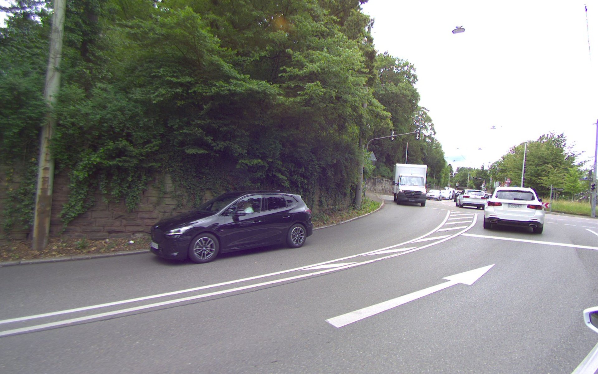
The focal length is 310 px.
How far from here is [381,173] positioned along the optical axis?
4672 centimetres

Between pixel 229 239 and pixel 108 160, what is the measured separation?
12.3 ft

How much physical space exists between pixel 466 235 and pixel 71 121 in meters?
12.0

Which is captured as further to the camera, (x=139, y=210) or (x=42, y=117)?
(x=139, y=210)

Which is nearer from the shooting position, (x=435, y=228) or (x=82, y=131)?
(x=82, y=131)

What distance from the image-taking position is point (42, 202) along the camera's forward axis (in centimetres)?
744

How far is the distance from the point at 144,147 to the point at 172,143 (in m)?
1.11

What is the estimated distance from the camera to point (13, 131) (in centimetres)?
719

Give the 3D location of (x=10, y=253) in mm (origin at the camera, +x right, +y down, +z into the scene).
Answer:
(-6695, 1417, 7060)

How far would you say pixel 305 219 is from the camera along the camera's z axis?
8.82 m

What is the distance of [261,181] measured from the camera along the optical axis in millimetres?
11481

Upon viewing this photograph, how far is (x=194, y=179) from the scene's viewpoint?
385 inches

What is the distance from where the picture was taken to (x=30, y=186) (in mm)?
7430

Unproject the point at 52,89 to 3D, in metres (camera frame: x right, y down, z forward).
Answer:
(-6.10, -2.35, 7.51)

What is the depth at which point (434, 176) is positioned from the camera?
254 feet

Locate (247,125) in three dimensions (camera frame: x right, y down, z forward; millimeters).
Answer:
(-2043, -2315, 11543)

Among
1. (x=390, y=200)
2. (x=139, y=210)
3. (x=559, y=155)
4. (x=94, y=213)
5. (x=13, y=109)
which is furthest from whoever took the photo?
(x=559, y=155)

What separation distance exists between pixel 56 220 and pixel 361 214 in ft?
40.0

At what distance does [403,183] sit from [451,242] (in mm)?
14435

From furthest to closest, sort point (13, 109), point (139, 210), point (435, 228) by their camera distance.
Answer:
1. point (435, 228)
2. point (139, 210)
3. point (13, 109)

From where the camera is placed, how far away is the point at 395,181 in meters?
23.7

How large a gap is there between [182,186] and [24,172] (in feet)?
12.2
